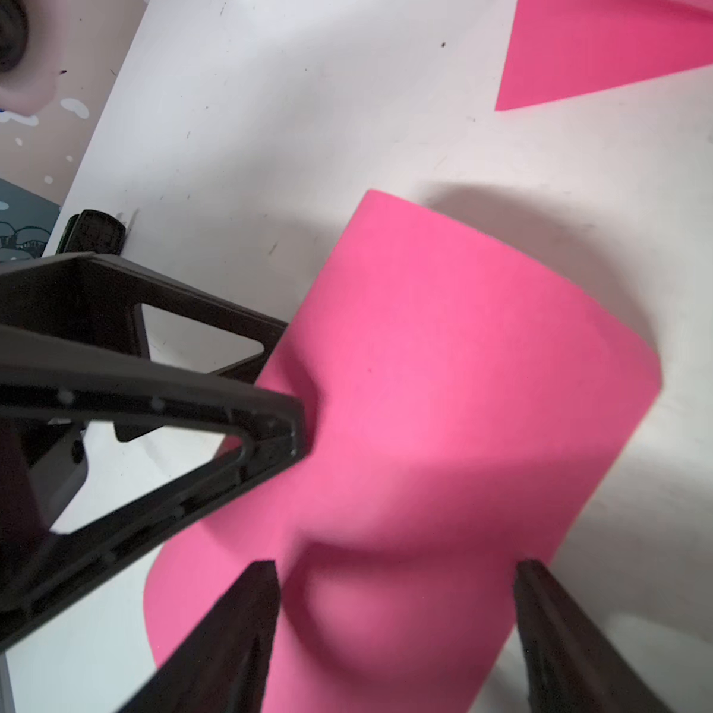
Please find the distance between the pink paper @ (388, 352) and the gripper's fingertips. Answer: Around 0.051 metres to the pink paper @ (388, 352).
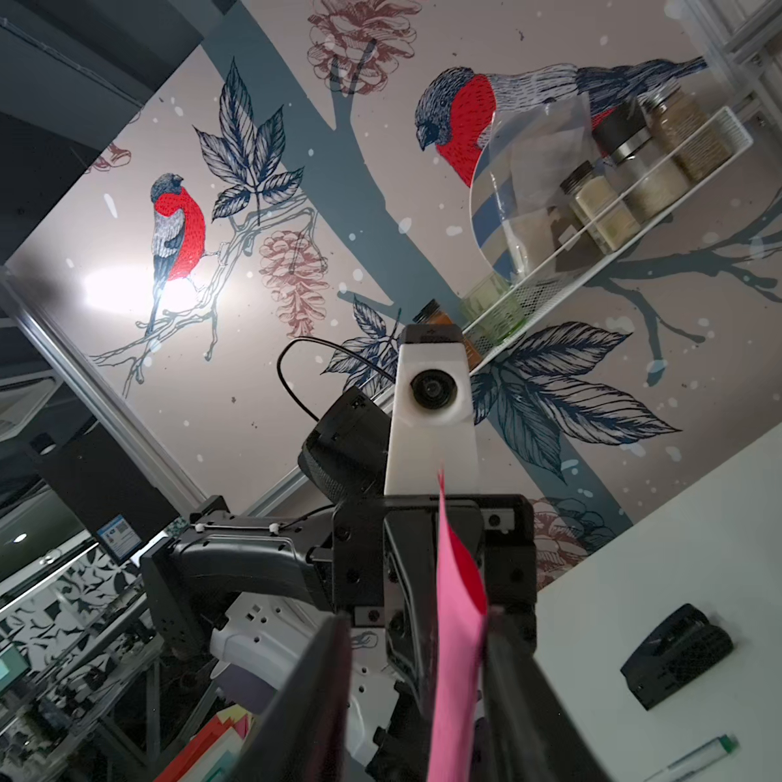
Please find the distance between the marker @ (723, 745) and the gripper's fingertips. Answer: Around 0.436 metres to the marker @ (723, 745).
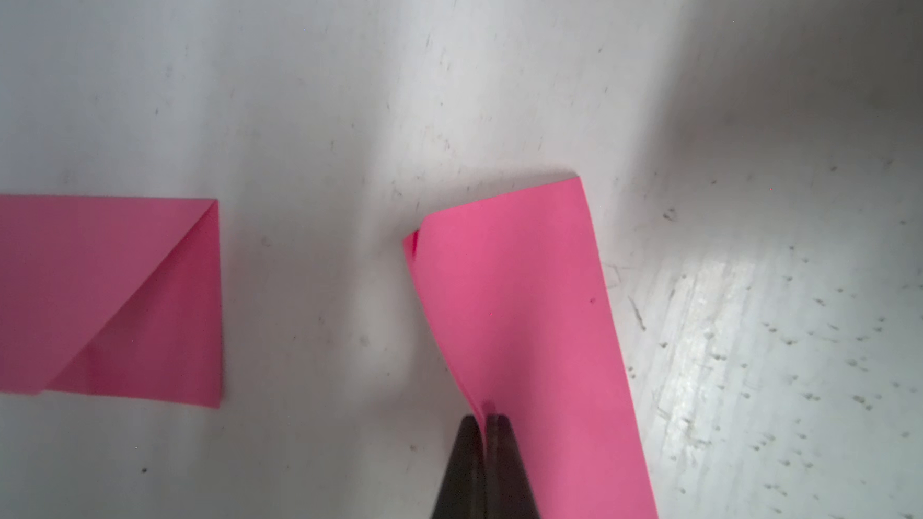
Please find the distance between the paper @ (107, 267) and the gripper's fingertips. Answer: Around 0.158 metres to the paper @ (107, 267).
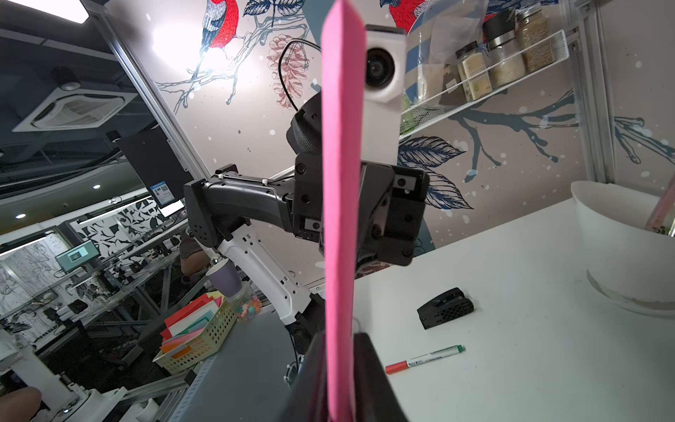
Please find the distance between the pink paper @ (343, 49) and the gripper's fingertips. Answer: Around 0.094 metres to the pink paper @ (343, 49).
